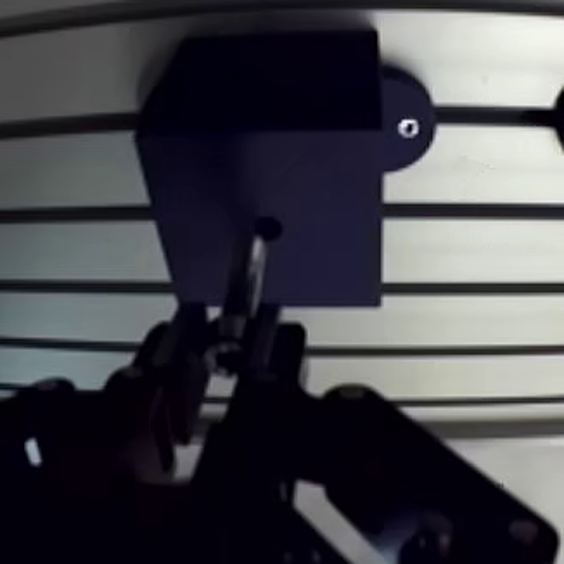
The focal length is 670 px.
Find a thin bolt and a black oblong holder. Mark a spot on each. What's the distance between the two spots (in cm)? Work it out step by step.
Thin bolt: pixel (407, 127), depth: about 25.4 cm
Black oblong holder: pixel (281, 121), depth: about 19.3 cm
Difference in the image plane: about 4.4 cm
Depth difference = 25.4 - 19.3 = 6.1 cm
Total distance = sqrt(difference in the image plane^2 + depth difference^2) = sqrt(4.4^2 + 6.1^2) = 7.5 cm
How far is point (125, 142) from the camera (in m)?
0.272
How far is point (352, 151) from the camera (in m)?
0.192
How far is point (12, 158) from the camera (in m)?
0.277
